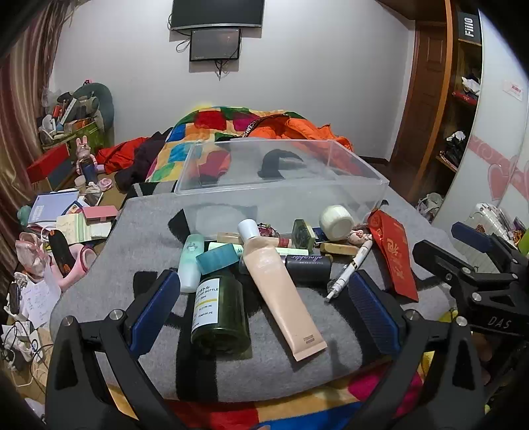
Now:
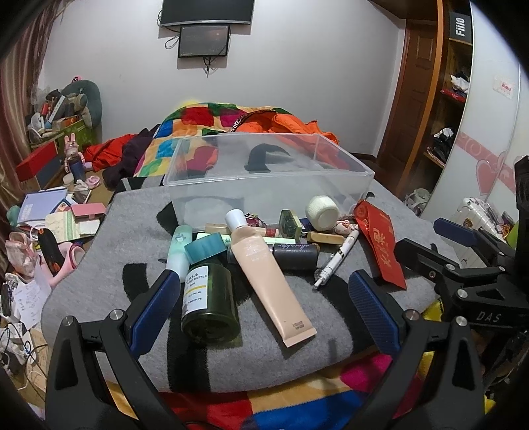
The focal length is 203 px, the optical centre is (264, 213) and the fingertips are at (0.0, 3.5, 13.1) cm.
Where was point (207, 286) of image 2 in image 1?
[218, 299]
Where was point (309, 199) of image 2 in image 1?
[323, 209]
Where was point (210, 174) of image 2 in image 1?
[223, 181]
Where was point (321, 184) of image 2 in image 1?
[335, 193]
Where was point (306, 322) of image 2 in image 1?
[317, 335]
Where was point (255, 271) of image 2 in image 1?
[267, 283]
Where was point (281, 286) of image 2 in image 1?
[292, 298]
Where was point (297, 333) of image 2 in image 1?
[307, 347]
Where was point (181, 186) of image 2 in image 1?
[192, 195]
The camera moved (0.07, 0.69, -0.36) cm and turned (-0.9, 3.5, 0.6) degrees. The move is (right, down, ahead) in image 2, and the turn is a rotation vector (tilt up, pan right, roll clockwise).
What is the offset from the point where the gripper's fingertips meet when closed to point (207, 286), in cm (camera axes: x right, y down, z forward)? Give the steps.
Same point in image 1: (218, 299)
Lens distortion: too large to triangulate
Depth by eye ~ 13.1 cm
Right of the camera ~ -4.0 cm
Down from the camera ~ 5.1 cm
Offset = (right, down, depth) - fingertips = (-4.0, 5.1, 13.1) - (0.0, 3.5, 13.1) = (-4.0, 1.6, 0.0) cm
Between the fingers? maybe
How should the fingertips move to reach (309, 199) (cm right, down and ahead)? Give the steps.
Same point in image 1: (323, 209)
Lens distortion: small
Corrected for the turn = (323, 209) rotated by (0.9, -3.5, -0.6) degrees = (310, 205)
Parallax in y = 205 - 199 = 6 px, too small to triangulate
Depth by eye ~ 25.0 cm
Right of the camera = (x - centre x) * depth / focal length = (309 - 264) * 25.0 / 203 = 5.5 cm
Down from the camera = (y - centre y) * depth / focal length = (199 - 213) * 25.0 / 203 = -1.7 cm
Offset = (right, down, depth) - fingertips = (5.5, -1.7, 25.0) - (0.0, 3.5, 13.1) = (5.5, -5.2, 11.9) cm
Between the fingers? no
